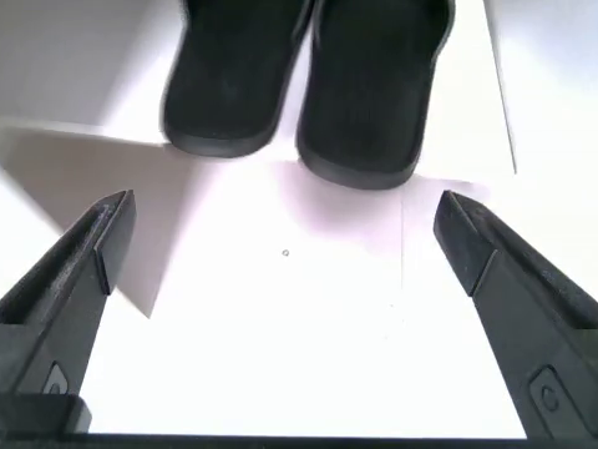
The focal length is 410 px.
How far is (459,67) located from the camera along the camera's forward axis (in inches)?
11.43

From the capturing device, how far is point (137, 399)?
37.6 centimetres

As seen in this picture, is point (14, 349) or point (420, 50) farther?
point (420, 50)

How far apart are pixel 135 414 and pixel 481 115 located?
384 millimetres

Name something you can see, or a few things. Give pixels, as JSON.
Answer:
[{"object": "slippers", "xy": [369, 94]}]

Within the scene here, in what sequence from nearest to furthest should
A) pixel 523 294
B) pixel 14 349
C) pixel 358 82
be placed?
pixel 14 349
pixel 523 294
pixel 358 82

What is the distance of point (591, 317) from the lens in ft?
0.281

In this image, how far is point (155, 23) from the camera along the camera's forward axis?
0.293 metres

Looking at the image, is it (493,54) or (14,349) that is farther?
(493,54)

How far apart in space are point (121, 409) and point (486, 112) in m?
0.396

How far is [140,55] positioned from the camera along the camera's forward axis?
0.286 m

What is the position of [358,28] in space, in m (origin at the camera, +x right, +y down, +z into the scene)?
(0.037, -0.125, 0.262)

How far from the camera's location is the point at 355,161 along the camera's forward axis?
235mm

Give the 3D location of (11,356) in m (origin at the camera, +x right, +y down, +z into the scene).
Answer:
(-0.049, 0.022, 0.064)

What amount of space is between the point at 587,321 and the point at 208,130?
212 mm

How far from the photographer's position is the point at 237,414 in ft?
1.221

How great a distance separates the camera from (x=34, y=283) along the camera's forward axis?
7.9 cm

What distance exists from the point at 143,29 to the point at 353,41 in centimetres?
15.6
